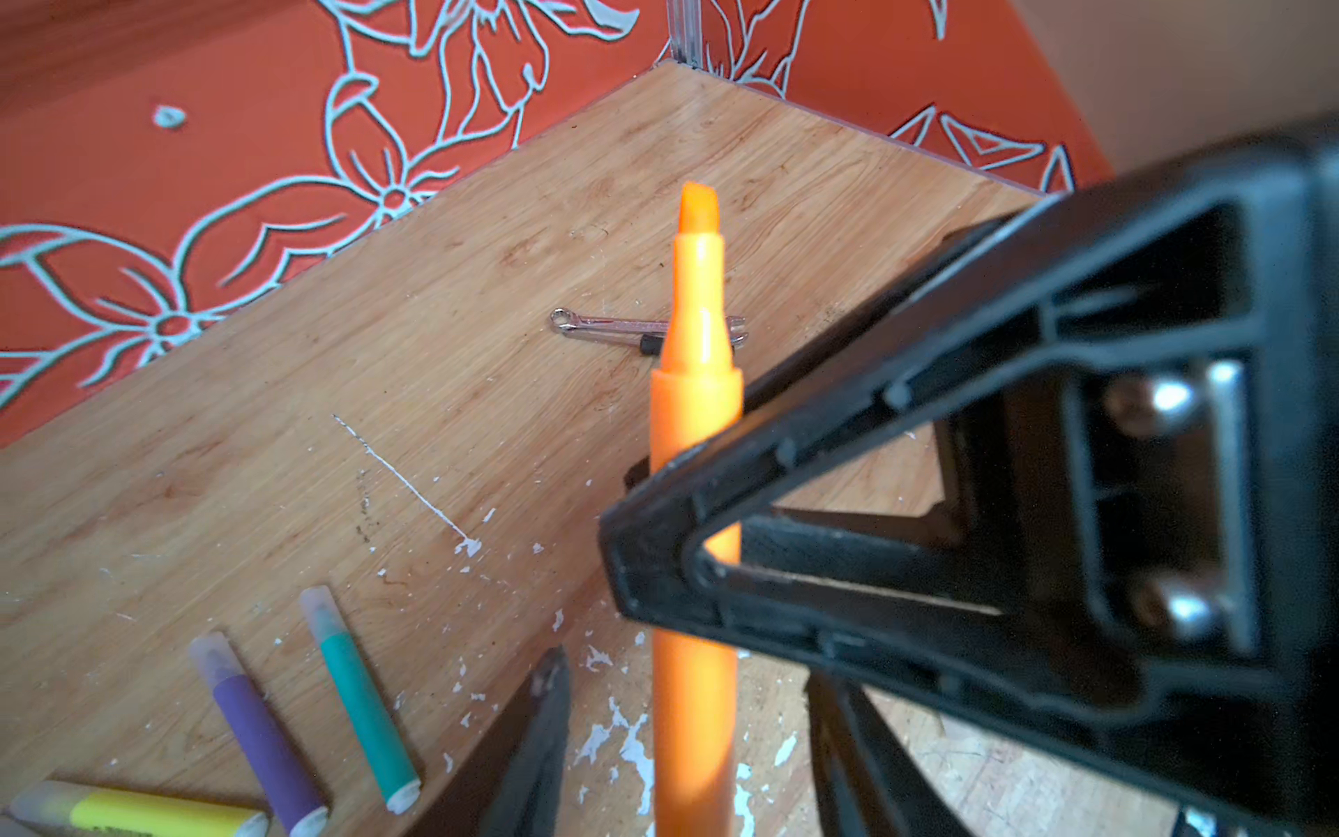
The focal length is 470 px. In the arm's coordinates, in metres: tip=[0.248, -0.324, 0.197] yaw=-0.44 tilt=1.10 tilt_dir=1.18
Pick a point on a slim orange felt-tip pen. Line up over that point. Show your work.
Slim orange felt-tip pen: at (696, 405)
Where the gripper would land: (677, 674)
Error right in the image ≈ 0.007 m
Error up in the image ≈ 0.029 m
Image right, in the arm's axes = (cos(yaw), sin(yaw)) = (cos(-0.44), sin(-0.44)) = (0.905, -0.426)
Image up, in the arm's axes = (-sin(yaw), cos(yaw)) = (0.426, 0.905)
Move = error right · image right + error up · image up = 0.007 · (0.905, -0.426) + 0.029 · (0.426, 0.905) = (0.019, 0.023) m
Goal = tip + move = (0.248, -0.324) + (0.019, 0.023) = (0.267, -0.301) m
Distance to move = √(0.019² + 0.023²) = 0.030 m
Already lined up (within 0.02 m)? 0.030 ≥ 0.02, so no
